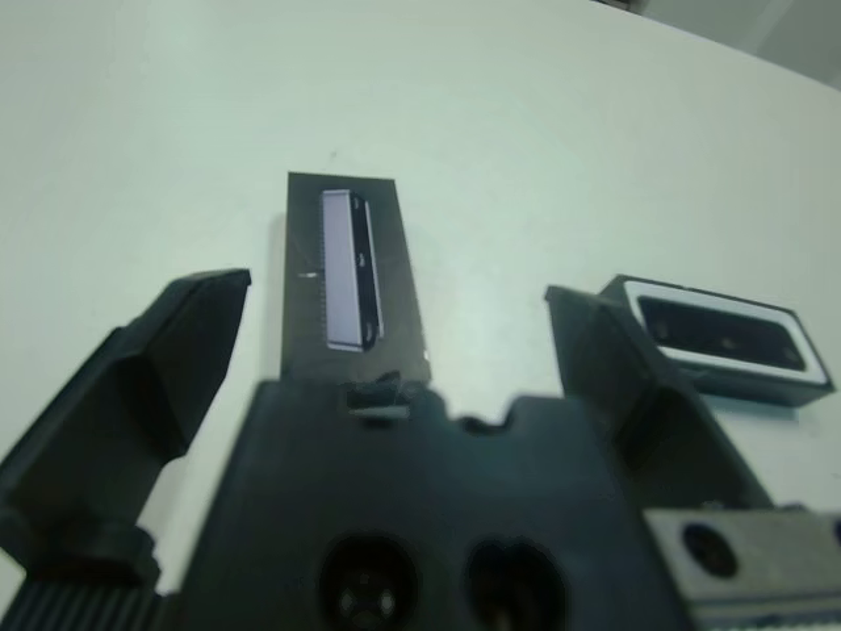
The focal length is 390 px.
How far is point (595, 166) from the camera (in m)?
0.279
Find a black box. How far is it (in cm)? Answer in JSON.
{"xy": [351, 316], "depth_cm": 14.6}
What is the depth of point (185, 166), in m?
0.208
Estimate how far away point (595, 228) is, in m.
0.241
